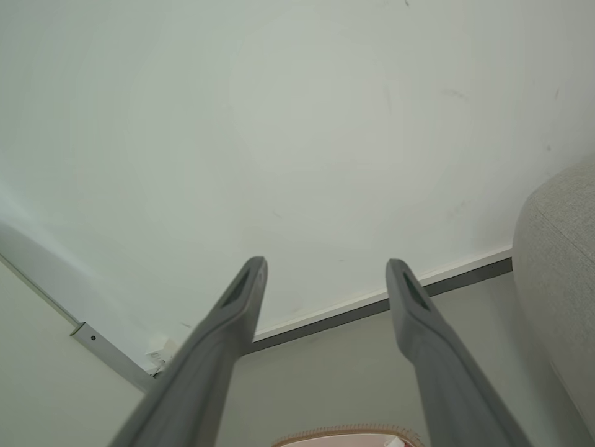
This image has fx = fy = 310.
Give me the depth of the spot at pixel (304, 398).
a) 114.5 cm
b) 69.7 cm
b
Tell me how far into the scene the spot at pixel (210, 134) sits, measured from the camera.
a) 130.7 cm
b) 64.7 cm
b
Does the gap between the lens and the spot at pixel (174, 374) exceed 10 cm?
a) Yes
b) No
b
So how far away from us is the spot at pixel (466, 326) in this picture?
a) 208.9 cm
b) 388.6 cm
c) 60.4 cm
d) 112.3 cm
c
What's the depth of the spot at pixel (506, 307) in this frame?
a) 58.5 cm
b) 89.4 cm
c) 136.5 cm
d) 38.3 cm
a
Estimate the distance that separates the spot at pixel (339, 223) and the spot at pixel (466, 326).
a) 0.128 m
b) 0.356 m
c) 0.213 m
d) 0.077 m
b
